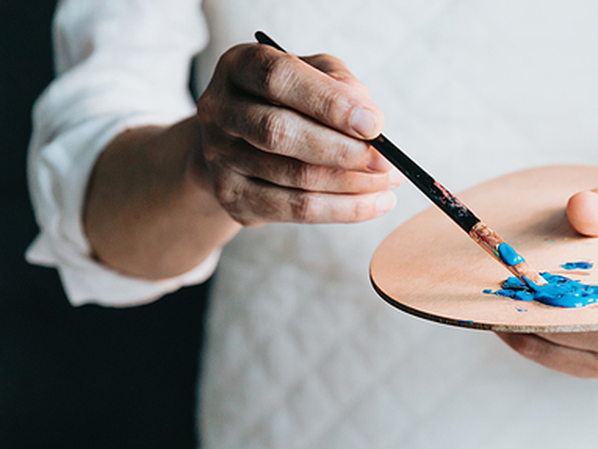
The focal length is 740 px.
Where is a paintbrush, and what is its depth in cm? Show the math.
Pixel: (443, 201)
Endpoints: (255, 32), (540, 285)
Size in the image = √((540 - 255)² + (285 - 32)²) = 381 px
True size ≈ 19.0 cm
Distance from the camera = focal length × true size / size in the image = 740 × 19.0 / 381 = 36.9 cm
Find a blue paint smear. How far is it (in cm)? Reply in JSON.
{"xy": [556, 291], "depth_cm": 33.7}
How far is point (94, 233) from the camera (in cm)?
51.1
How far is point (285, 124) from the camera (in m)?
0.353
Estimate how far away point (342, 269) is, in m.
0.557
